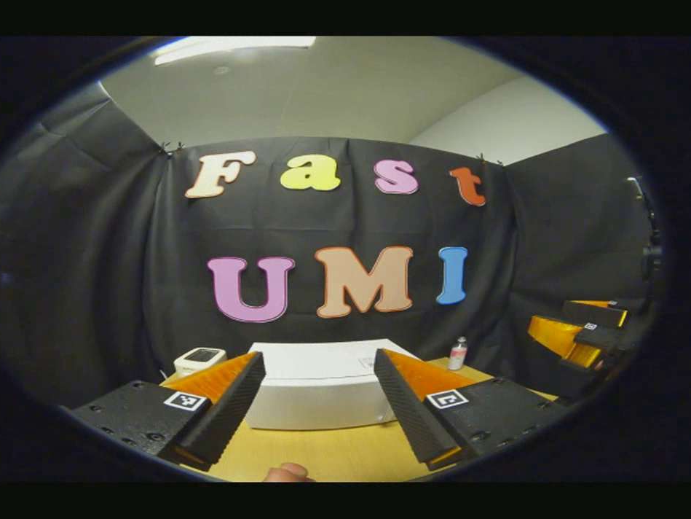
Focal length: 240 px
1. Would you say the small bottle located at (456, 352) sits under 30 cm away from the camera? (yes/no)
No.
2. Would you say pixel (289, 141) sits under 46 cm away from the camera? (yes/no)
No.
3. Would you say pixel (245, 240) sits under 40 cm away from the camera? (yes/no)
No.
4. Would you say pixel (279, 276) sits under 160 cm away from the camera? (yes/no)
Yes.
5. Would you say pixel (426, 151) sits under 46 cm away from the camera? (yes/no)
No.
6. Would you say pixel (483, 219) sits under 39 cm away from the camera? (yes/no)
No.
